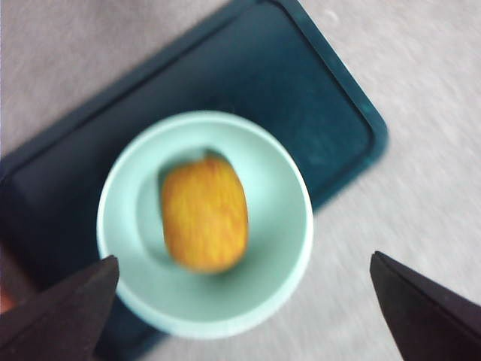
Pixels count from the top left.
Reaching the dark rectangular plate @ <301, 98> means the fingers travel 42 mm to the right, 38 mm up and 167 mm forward.
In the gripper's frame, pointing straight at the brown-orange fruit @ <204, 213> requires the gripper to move down.
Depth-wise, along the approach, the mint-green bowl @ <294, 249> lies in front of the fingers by 79 mm.
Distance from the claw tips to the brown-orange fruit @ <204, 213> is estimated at 89 mm.
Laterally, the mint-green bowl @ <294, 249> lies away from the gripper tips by 29 mm to the right.
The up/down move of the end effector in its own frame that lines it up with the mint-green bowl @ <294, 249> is 44 mm down.
